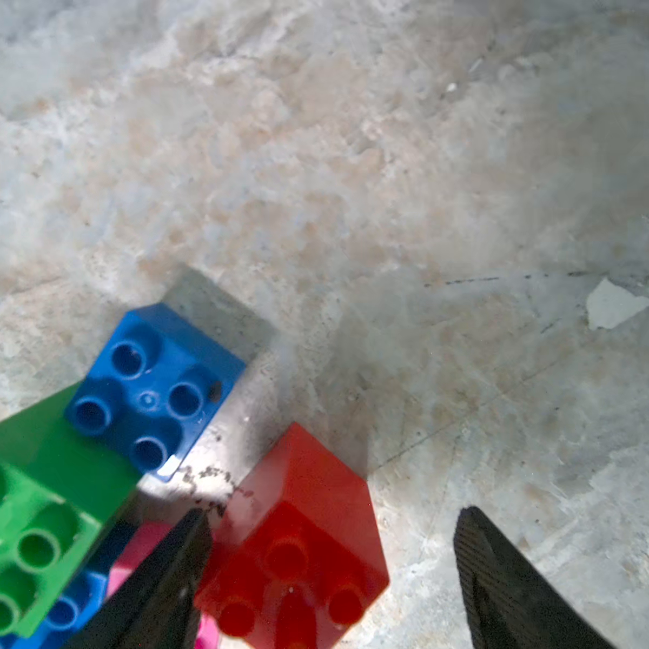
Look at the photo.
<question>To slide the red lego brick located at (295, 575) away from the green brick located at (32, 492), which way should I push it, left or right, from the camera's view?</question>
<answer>right</answer>
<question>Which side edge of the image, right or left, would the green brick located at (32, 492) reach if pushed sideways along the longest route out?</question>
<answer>right</answer>
